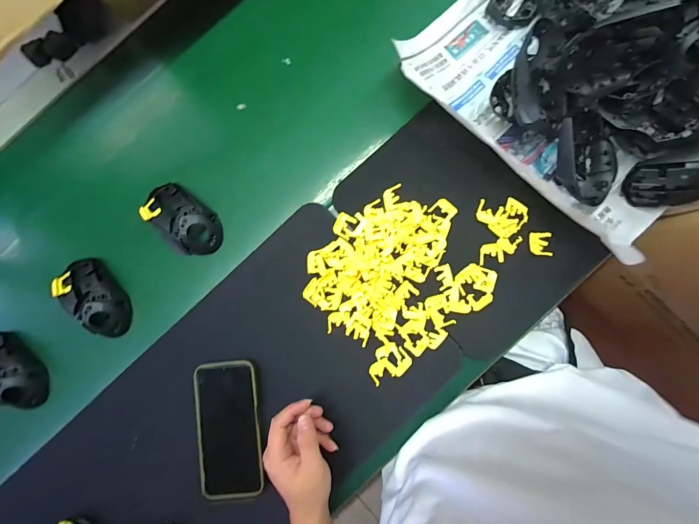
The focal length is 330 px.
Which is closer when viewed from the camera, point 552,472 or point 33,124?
point 552,472

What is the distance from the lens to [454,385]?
0.424 m

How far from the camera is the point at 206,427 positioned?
42.2 centimetres

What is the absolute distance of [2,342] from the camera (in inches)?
17.46

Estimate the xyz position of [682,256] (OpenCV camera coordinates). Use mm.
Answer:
(503, -9, 496)

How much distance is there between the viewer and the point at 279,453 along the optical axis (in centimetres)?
36.3

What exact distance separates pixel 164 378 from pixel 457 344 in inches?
15.21

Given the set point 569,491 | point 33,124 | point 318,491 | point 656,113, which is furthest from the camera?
point 33,124

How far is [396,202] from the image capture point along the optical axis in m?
0.433

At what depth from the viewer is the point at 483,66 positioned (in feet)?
1.443

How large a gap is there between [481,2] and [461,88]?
132 mm

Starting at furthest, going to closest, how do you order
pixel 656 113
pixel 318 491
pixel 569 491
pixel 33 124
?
pixel 33 124 → pixel 656 113 → pixel 318 491 → pixel 569 491

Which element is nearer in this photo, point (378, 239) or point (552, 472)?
point (552, 472)

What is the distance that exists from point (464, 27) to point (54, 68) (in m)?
0.602

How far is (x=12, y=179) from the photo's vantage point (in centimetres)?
48.4

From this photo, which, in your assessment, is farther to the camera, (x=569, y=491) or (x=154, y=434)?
(x=154, y=434)

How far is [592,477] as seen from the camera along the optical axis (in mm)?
230

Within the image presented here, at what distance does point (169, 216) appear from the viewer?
1.426ft

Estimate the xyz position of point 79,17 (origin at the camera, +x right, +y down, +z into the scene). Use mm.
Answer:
(-380, -344, 463)

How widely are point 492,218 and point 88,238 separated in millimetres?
624

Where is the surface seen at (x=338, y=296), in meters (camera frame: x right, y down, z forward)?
(-0.015, 0.045, 0.428)

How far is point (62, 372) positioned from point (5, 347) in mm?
111

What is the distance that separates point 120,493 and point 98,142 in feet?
1.605
